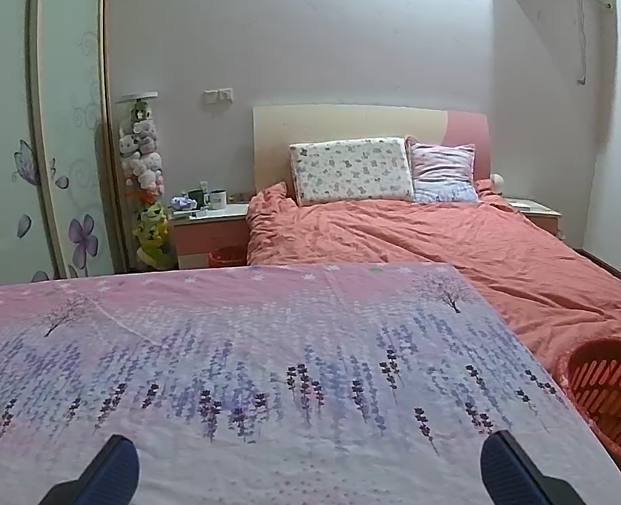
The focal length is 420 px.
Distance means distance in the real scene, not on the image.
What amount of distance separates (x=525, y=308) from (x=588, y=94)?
2443mm

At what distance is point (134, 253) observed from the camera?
238.7cm

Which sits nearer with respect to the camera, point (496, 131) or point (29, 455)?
point (29, 455)

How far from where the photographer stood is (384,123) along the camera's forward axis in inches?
92.70

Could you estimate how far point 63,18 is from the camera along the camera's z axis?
4.914ft

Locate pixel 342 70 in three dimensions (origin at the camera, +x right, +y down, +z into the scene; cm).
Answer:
(18.3, -108.5, 229.8)

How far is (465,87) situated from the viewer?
7.864 ft

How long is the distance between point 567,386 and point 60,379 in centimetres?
54.3

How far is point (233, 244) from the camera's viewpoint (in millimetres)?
2193

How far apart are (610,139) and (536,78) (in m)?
0.761

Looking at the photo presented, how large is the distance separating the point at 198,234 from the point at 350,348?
1871mm

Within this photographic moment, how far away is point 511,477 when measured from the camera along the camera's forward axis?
8.4 centimetres

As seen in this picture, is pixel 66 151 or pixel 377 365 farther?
pixel 66 151

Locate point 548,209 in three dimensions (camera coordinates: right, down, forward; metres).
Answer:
(1.554, -0.344, 2.433)

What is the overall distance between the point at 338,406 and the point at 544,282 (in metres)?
1.193

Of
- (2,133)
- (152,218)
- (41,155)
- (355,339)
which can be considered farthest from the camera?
(152,218)

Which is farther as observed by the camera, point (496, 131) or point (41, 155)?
point (496, 131)

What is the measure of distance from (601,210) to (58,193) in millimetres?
3473

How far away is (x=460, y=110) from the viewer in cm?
244.0

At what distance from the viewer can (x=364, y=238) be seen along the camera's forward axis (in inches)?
67.00

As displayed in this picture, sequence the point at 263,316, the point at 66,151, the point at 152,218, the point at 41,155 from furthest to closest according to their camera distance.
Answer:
the point at 152,218 → the point at 66,151 → the point at 41,155 → the point at 263,316

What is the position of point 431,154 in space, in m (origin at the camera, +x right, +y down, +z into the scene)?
(0.703, -0.594, 2.360)

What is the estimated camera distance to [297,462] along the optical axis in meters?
0.283
